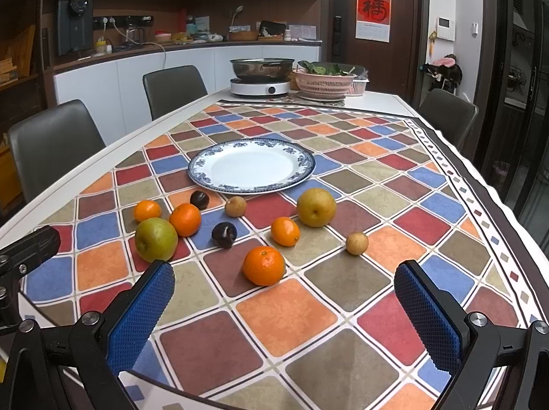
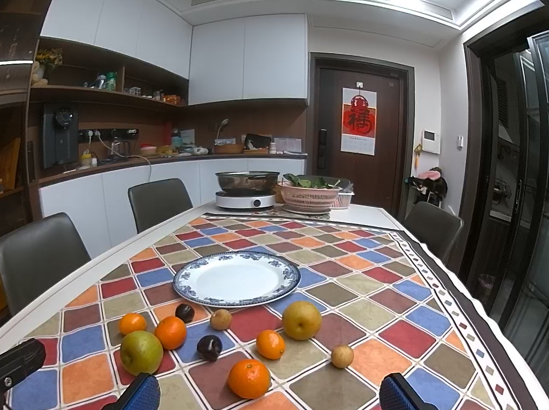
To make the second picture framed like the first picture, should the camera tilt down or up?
down

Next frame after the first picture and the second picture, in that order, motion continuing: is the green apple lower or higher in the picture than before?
lower

